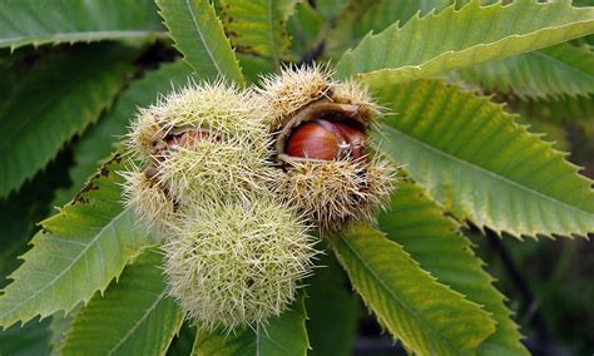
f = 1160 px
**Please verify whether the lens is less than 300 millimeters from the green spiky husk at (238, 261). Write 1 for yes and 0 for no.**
0

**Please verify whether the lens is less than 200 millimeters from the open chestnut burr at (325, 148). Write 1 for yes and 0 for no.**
0

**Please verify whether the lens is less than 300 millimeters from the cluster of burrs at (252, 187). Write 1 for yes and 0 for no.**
0

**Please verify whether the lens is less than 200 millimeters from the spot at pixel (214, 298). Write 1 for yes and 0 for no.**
0

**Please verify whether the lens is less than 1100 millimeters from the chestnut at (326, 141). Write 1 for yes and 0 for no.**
1

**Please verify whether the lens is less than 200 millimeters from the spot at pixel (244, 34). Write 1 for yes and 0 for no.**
0

